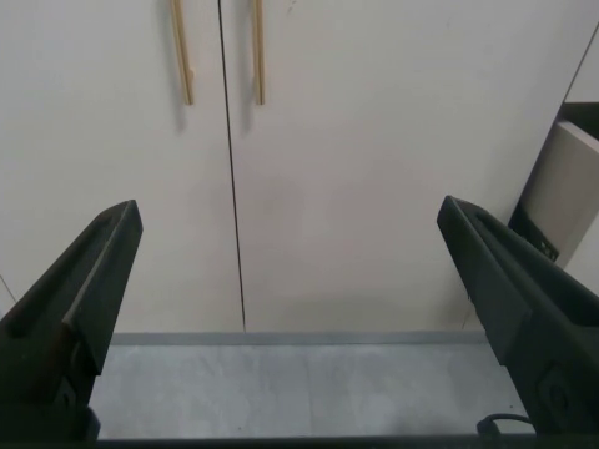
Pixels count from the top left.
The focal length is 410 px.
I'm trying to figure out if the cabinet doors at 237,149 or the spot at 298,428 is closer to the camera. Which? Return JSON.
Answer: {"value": "cabinet doors at 237,149"}
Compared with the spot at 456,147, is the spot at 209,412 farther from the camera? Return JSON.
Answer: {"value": true}
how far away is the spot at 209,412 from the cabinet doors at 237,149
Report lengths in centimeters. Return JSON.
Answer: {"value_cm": 51.3}
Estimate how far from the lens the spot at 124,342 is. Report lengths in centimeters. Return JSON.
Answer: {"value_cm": 84.1}
